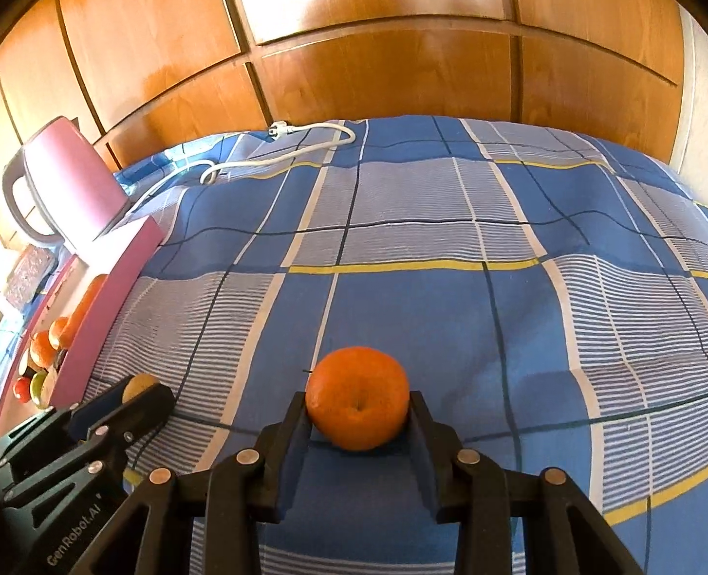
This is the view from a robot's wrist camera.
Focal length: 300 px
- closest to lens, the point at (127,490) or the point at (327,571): point at (327,571)
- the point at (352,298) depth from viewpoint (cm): 17.2
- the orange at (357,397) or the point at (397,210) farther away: point at (397,210)
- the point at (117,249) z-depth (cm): 28.2
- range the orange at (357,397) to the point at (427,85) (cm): 44.1
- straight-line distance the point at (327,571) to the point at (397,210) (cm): 23.0
